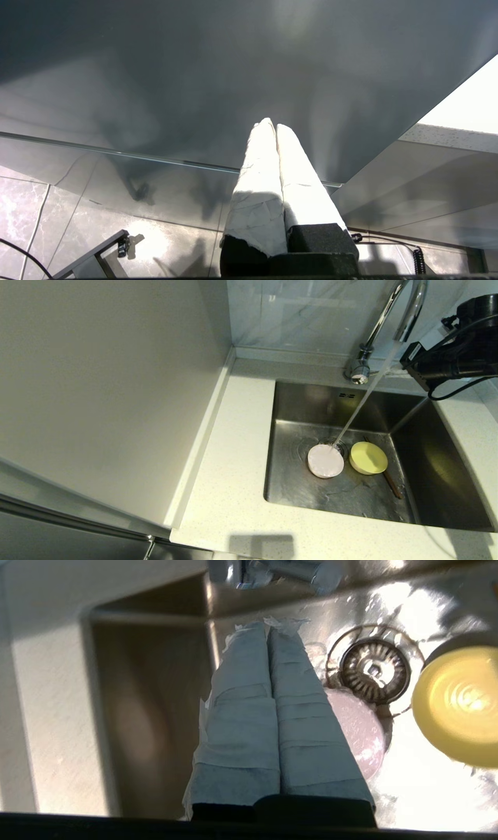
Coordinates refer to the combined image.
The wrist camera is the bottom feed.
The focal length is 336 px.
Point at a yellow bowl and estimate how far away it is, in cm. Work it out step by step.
Location: (485, 705)
Endpoints: (484, 768), (489, 646)
Apparent span = sqrt((489 - 484)**2 + (768 - 646)**2) = 122 px
Physical span ~ 12.6 cm
Distance from the camera = focal length * physical span / apparent span = 336 * 12.6 / 122 = 34.7 cm
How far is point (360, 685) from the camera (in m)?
0.426
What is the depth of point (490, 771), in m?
0.354
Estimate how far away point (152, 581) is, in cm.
31.1
